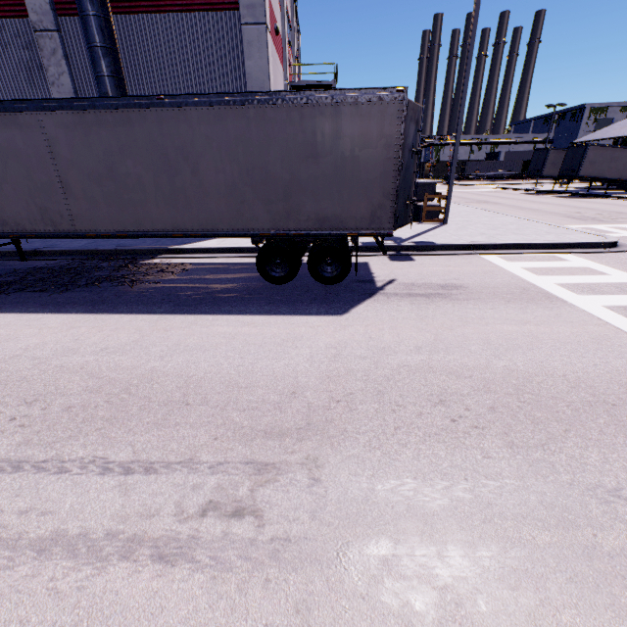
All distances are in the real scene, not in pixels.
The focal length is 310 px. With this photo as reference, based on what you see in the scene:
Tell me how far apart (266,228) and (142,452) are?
17.6ft

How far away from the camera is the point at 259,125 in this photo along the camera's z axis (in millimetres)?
6453

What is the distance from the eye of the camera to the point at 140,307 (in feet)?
21.8

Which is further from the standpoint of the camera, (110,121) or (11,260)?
(11,260)

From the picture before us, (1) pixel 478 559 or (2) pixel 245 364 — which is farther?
(2) pixel 245 364

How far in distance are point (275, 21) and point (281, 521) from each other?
826 inches

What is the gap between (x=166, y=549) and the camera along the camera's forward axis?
232 centimetres

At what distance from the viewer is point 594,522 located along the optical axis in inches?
96.0

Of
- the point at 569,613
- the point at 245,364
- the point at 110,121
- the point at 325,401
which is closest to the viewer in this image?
the point at 569,613

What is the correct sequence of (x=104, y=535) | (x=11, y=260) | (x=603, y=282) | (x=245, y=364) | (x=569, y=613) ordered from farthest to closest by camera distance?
(x=11, y=260)
(x=603, y=282)
(x=245, y=364)
(x=104, y=535)
(x=569, y=613)

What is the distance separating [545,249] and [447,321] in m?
7.47

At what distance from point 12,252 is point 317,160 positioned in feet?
37.8

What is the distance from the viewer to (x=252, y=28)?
11.8 m

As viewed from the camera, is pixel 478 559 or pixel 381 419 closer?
pixel 478 559

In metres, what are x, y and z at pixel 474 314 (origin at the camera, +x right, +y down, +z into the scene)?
(3.08, 0.03, 5.99)

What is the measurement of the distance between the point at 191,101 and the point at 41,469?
668cm

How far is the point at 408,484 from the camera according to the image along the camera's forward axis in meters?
2.77

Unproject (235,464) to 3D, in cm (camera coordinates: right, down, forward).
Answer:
(-74, 144, 299)

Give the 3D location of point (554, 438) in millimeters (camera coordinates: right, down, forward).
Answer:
(2463, 1279, 3211)

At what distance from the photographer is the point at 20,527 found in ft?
8.16

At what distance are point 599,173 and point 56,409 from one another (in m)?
41.8

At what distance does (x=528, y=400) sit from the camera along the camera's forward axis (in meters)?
3.75

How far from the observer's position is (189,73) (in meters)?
12.6
